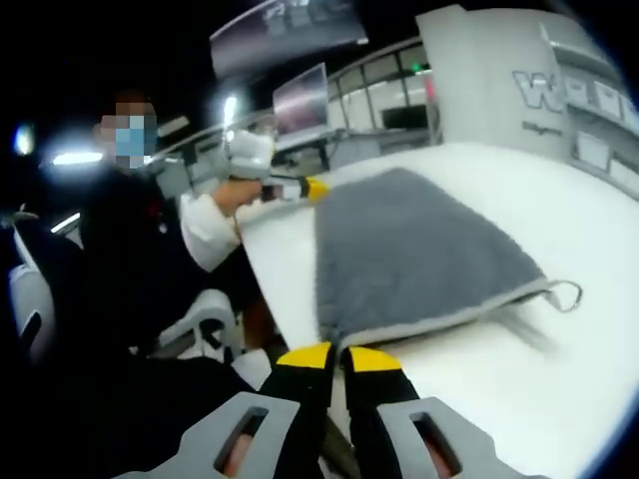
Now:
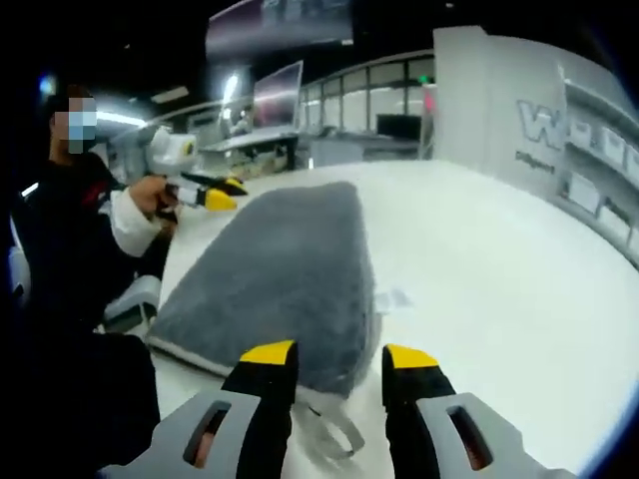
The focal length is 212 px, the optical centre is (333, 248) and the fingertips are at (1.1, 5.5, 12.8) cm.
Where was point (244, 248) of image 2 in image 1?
[357, 232]
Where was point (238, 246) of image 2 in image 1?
[349, 231]
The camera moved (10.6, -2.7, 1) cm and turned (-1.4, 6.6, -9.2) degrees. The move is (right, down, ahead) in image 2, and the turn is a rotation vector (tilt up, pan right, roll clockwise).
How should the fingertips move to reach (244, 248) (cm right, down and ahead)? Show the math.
Same point in image 1: (357, 232)
Lens distortion: too large to triangulate
Depth by eye ~ 22.0 cm
Right of the camera ~ -9.9 cm
Down from the camera ~ 0.0 cm
Offset = (right, down, depth) - fingertips = (-9.9, 0.0, 22.0) - (1.1, 5.5, 12.8) = (-11.0, -5.5, 9.2) cm
If I closed now, would that point be between the fingertips? no
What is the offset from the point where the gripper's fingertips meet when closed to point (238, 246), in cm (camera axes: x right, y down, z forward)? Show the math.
Same point in image 1: (349, 231)
Lens distortion: too large to triangulate
Depth by eye ~ 22.3 cm
Right of the camera ~ -10.8 cm
Down from the camera ~ -0.2 cm
Offset = (right, down, depth) - fingertips = (-10.8, -0.2, 22.3) - (1.1, 5.5, 12.8) = (-11.9, -5.7, 9.5) cm
If I closed now, would that point be between the fingertips? no
